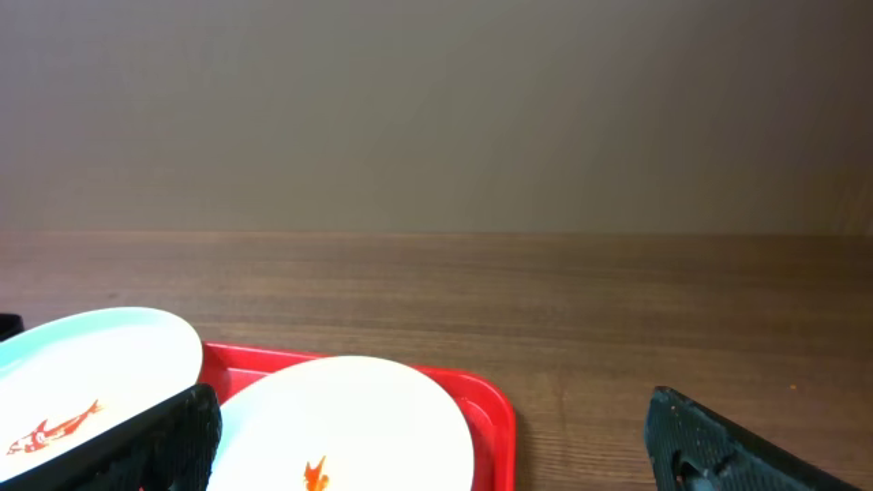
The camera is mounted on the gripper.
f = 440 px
L/R offset to the top plate near column 92, row 367 from the tips?
Left 11.2 inches
Teleop check — nudging the hand 20 inches forward, would it still be short of the top plate near column 92, row 367?
No
